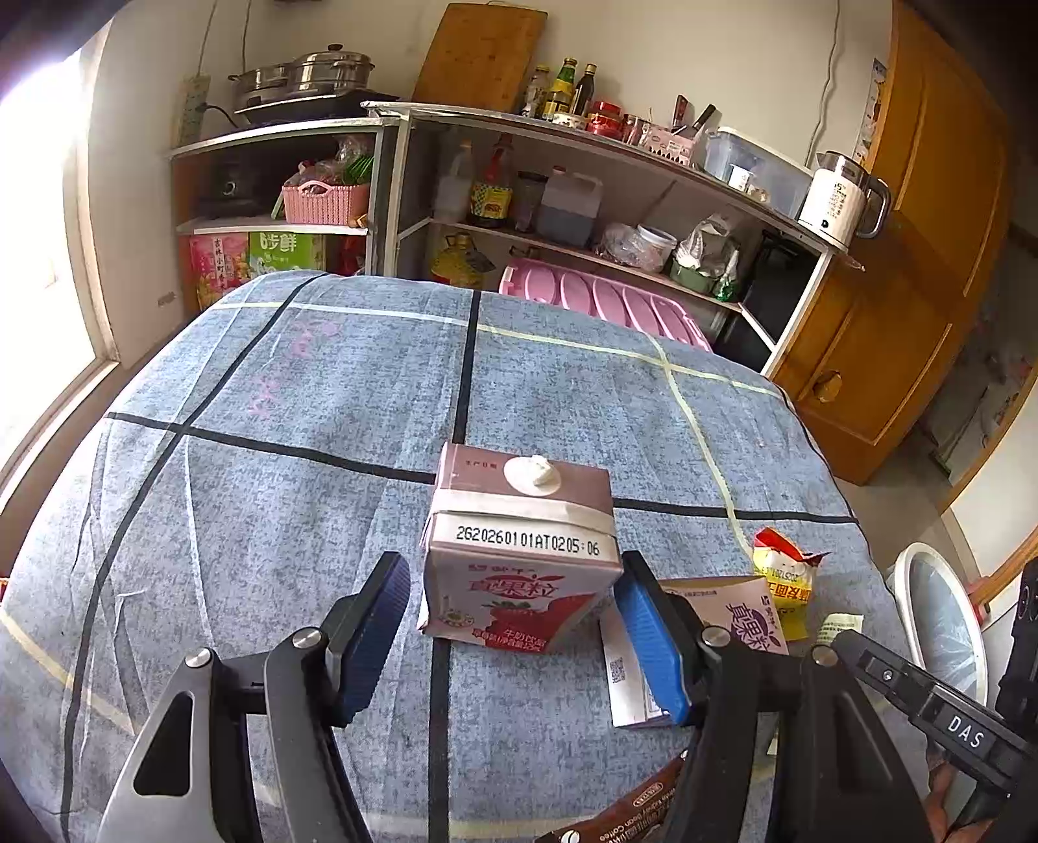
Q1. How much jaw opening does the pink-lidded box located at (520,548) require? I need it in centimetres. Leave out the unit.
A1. 5

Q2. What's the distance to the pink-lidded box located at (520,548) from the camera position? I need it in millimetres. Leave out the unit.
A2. 93

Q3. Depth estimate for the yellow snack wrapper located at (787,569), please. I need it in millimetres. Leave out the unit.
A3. 159

